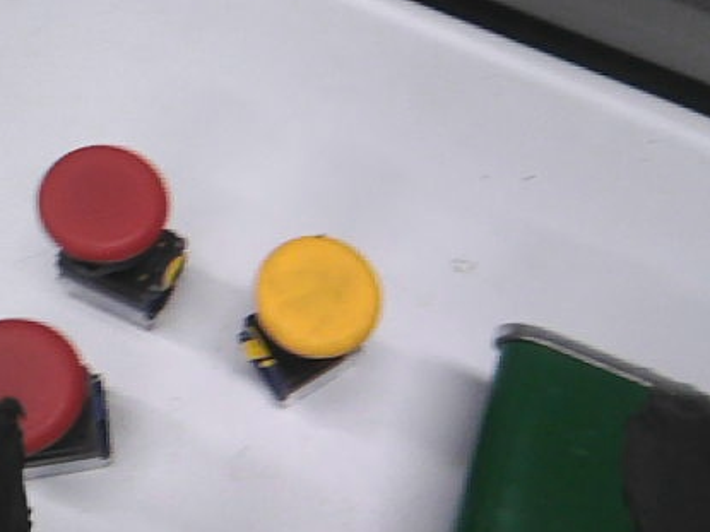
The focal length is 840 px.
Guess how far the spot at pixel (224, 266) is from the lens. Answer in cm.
32.2 centimeters.

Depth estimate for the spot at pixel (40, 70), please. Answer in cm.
33.9 centimeters.

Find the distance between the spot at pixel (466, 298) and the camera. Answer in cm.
33.3 centimeters.

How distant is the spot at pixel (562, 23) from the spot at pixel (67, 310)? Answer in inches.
9.6 inches.

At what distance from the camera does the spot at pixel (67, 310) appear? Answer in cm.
30.6 centimeters.

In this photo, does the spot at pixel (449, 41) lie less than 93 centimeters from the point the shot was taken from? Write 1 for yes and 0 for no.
1

